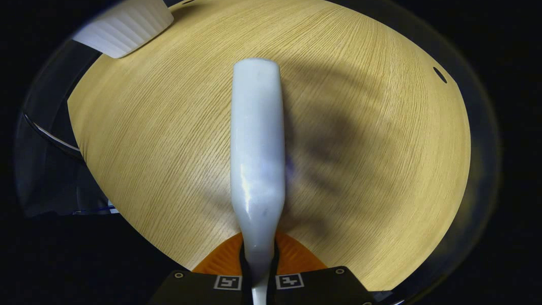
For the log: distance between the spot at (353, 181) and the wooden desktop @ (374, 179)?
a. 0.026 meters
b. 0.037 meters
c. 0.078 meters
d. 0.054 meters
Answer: a. 0.026 meters
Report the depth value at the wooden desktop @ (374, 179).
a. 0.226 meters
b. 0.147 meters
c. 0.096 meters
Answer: b. 0.147 meters
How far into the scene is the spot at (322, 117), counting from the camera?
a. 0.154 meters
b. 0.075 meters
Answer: a. 0.154 meters
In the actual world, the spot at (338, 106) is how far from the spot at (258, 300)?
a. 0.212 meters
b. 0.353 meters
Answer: a. 0.212 meters
